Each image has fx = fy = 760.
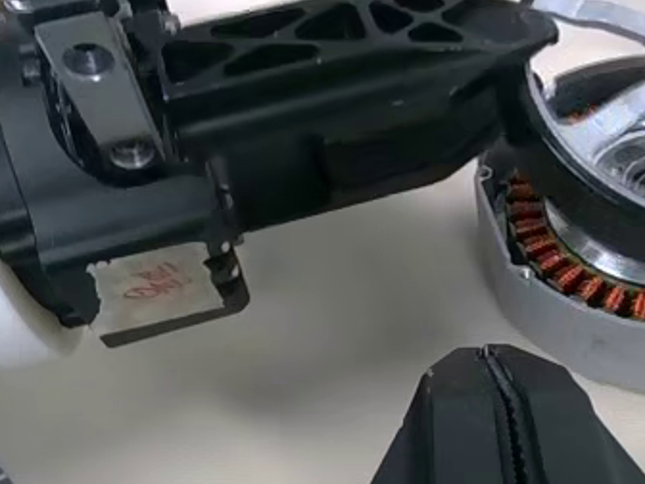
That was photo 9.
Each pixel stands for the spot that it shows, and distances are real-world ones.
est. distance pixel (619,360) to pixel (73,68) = 120 mm
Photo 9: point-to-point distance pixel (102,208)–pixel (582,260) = 101 mm
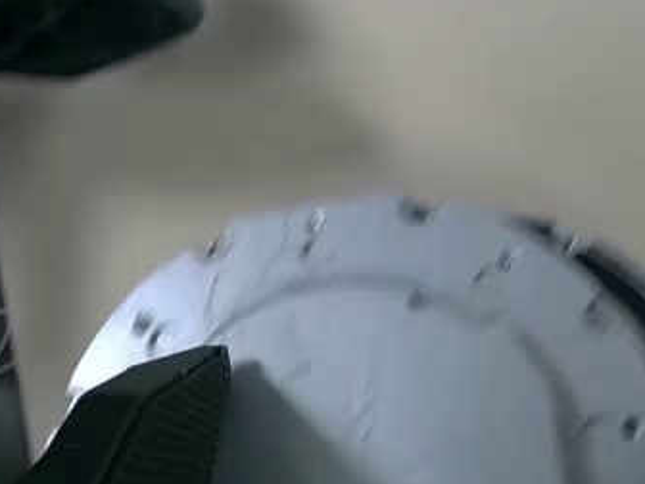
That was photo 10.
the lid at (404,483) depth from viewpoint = 86 mm
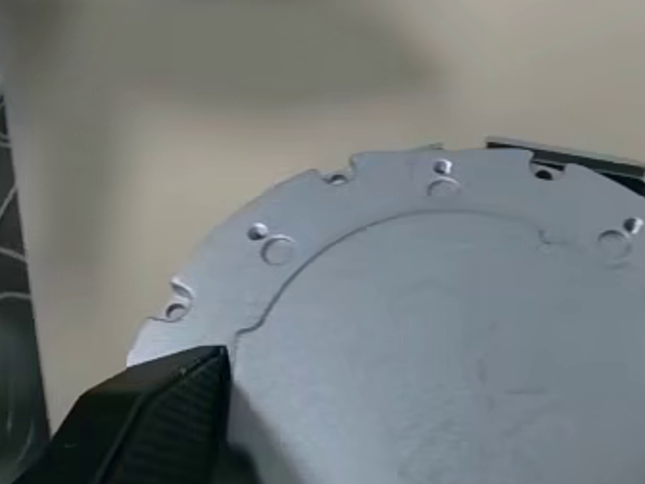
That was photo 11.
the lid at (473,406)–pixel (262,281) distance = 34 mm
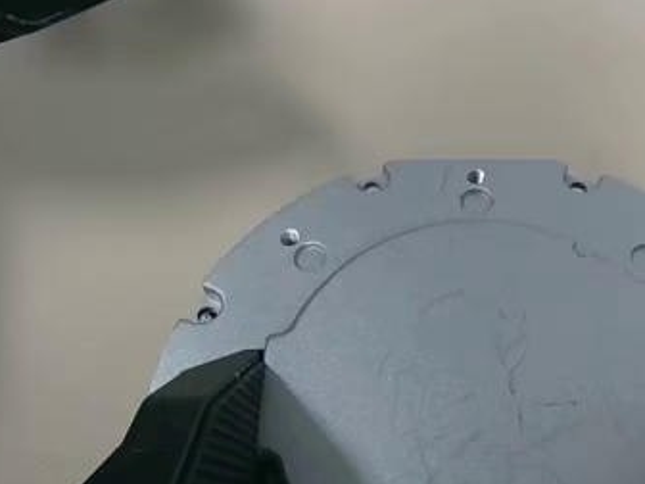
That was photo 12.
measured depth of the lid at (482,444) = 88 mm
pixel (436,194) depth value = 108 mm
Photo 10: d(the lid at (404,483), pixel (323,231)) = 39 mm
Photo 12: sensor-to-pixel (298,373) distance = 96 mm
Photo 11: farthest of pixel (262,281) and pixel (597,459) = pixel (262,281)
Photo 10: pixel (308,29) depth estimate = 203 mm
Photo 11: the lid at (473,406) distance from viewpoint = 89 mm
